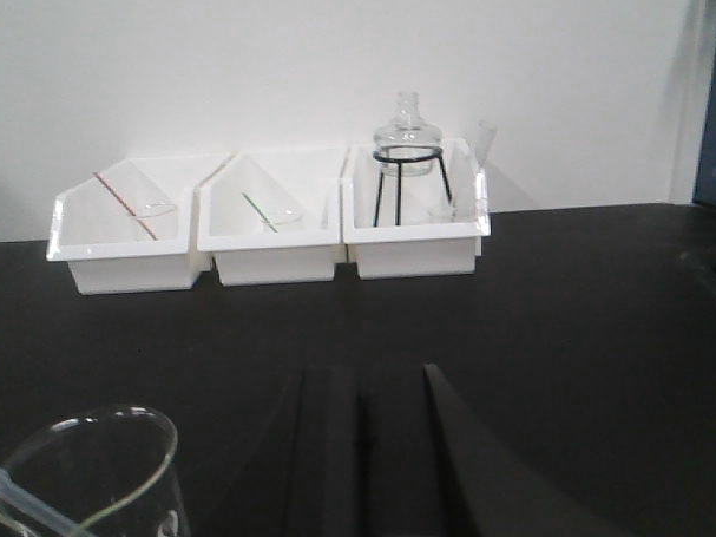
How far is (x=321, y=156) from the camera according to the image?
78.9 cm

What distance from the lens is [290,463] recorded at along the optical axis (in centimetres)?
8.3

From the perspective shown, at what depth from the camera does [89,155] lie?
812 millimetres

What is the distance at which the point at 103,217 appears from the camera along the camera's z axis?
0.699m

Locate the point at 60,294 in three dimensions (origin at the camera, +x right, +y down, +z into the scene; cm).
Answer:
(-33.9, 2.9, 67.4)

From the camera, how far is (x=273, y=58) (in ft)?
2.459

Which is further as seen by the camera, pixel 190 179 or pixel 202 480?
pixel 190 179

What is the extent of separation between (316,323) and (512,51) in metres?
0.441

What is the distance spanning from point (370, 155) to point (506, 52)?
21.4 centimetres

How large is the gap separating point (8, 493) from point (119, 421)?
56 mm

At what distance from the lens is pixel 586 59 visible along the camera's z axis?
736 mm

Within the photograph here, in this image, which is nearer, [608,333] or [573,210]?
[608,333]

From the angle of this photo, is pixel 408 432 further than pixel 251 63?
No

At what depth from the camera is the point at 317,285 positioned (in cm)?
64.0

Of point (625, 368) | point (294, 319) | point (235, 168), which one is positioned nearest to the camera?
point (625, 368)

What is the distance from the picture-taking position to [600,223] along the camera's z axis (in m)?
0.750

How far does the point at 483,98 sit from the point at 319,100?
0.708 ft

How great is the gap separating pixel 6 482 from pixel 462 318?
0.386 metres

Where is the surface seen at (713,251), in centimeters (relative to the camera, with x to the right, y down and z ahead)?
(39.1, -1.8, 64.4)

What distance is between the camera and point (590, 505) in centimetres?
33.8

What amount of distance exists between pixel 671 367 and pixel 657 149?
1.412 ft

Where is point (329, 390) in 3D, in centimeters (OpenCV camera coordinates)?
(-0.5, 2.1, 10.2)

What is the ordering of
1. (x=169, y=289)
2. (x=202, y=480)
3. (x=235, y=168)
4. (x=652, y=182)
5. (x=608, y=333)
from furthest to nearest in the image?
(x=652, y=182) > (x=235, y=168) > (x=169, y=289) > (x=608, y=333) > (x=202, y=480)
